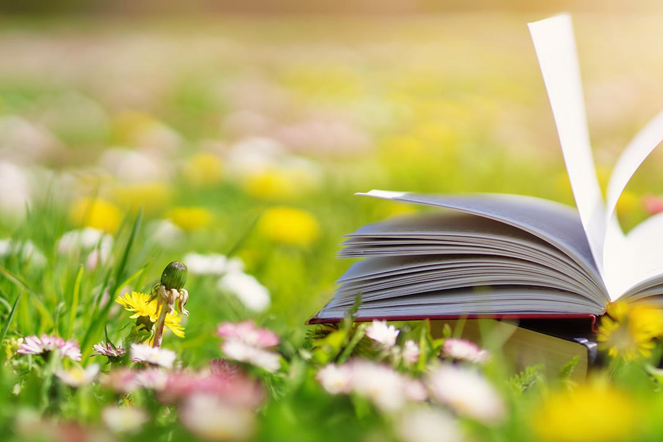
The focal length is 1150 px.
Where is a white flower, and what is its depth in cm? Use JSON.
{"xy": [466, 393], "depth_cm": 36.7}
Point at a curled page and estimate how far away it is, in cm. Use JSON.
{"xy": [571, 121], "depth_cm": 48.1}
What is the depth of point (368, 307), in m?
0.48
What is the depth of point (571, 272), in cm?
45.0
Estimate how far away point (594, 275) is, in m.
0.44
